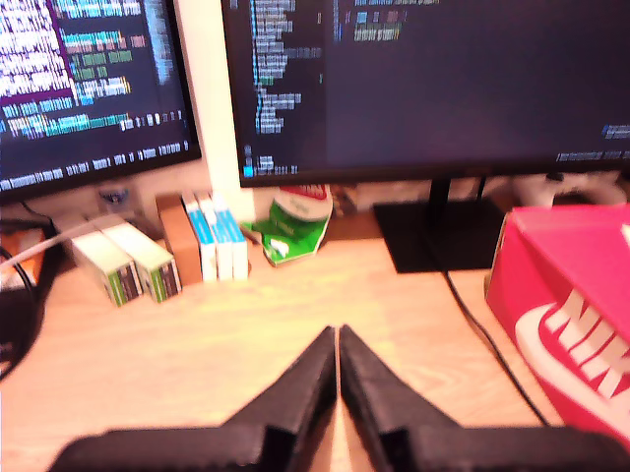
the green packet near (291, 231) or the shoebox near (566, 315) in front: The shoebox
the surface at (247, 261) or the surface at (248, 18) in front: The surface at (248, 18)
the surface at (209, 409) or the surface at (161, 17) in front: The surface at (209, 409)
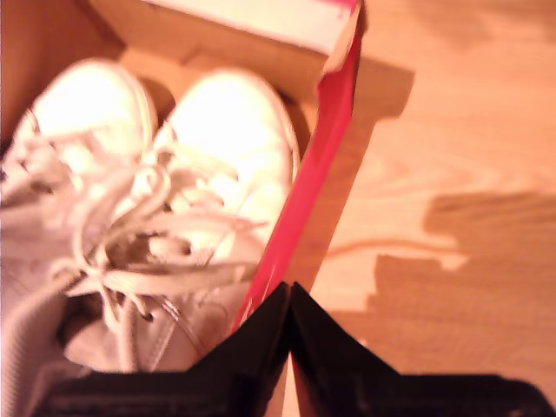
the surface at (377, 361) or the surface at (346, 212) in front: The surface at (377, 361)
